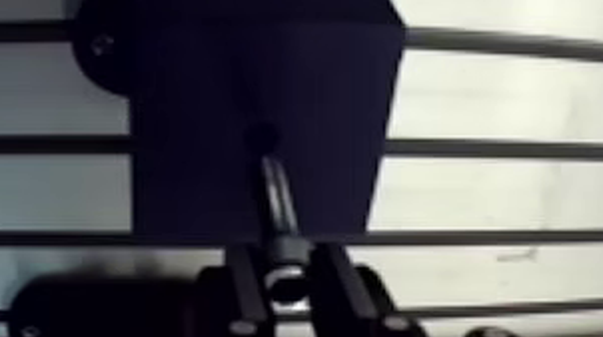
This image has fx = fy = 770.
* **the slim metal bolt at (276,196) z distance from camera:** 19.4 centimetres
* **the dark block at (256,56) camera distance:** 20.3 centimetres
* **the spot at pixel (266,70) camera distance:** 20.5 centimetres
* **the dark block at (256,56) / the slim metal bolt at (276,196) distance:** 3.8 centimetres
